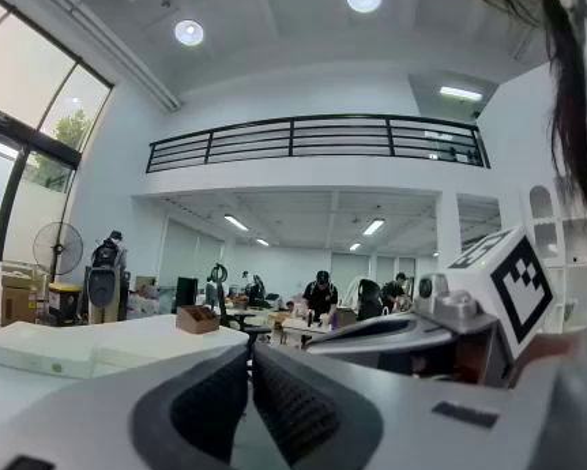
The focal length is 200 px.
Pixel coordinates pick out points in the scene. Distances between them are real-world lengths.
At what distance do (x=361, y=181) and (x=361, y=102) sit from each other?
5.021 ft

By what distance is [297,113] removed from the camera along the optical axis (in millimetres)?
3193

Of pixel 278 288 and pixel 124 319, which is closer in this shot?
pixel 124 319

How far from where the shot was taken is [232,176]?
9.621ft

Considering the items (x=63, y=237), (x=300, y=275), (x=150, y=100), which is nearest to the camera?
(x=63, y=237)

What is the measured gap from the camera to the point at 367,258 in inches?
254.57

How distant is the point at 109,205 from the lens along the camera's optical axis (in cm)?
272.6

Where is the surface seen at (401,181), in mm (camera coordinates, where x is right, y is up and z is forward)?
(1398, 679, 2568)

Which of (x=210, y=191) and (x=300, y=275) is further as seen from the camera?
(x=300, y=275)

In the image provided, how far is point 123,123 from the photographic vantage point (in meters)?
2.815

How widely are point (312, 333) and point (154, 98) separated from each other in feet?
17.898

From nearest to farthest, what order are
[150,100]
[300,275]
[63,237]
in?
[63,237]
[150,100]
[300,275]

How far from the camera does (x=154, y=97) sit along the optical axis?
3.393 m

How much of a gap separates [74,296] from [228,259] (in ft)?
15.686

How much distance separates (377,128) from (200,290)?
5.873 m

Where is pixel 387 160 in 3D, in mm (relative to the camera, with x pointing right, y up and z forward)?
(1266, 984, 2634)

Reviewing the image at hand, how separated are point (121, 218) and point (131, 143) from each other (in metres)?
1.553

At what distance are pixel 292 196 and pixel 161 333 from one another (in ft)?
10.651

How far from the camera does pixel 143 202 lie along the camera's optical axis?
3524 mm

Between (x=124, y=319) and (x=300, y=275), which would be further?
(x=300, y=275)

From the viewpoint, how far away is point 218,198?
393.0 cm

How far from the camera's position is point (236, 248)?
21.460ft

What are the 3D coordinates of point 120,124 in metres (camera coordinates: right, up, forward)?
(-3.165, 2.211, 2.764)
